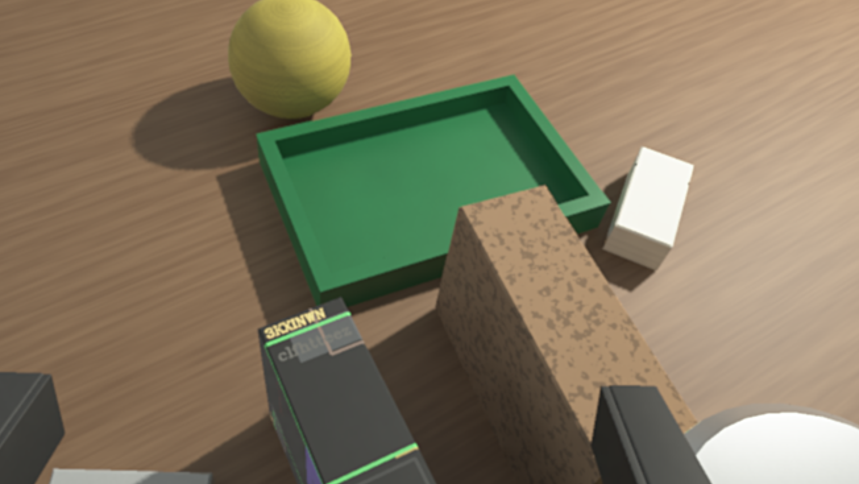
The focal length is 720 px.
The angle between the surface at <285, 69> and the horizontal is 62 degrees.
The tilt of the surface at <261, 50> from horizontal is 50 degrees.
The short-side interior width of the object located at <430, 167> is 7 cm.
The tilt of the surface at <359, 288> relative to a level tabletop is 90 degrees.
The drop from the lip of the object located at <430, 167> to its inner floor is 1 cm.
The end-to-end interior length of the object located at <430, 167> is 12 cm.
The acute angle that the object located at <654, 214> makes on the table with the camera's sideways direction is 67 degrees.
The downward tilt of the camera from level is 53 degrees.
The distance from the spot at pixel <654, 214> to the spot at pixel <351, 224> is 13 cm.
